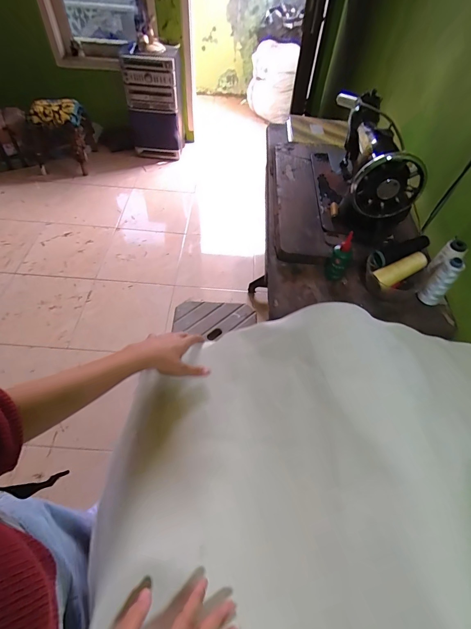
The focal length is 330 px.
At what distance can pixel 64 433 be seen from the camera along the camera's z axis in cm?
116.2

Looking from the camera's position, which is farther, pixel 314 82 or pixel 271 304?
pixel 314 82

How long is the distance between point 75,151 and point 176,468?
2.11 metres

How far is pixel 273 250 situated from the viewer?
0.78 m

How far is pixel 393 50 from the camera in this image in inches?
43.03

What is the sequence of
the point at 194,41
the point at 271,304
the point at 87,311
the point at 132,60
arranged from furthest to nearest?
the point at 194,41 → the point at 132,60 → the point at 87,311 → the point at 271,304

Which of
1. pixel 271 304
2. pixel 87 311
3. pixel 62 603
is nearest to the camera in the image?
pixel 62 603

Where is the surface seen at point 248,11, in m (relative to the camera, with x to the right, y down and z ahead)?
(0.084, -1.907, 2.067)

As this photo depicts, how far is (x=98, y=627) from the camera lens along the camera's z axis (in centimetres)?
36.8

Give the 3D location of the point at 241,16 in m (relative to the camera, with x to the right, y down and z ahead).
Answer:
(0.041, -1.933, 2.126)

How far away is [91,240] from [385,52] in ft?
4.98

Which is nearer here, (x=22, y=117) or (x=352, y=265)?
(x=352, y=265)

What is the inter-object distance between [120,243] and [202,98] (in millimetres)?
1498

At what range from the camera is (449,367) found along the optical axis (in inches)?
19.31

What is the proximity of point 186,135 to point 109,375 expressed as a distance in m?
2.14

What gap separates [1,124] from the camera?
1985mm

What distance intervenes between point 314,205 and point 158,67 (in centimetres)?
143.2

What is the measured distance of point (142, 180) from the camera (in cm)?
215.2

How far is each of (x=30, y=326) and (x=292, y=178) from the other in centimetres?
125.7

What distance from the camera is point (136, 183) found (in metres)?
2.14

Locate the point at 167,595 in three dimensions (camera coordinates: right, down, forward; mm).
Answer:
(-80, 330, 385)

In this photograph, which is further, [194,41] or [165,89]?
[194,41]

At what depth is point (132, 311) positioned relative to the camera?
59.04 inches
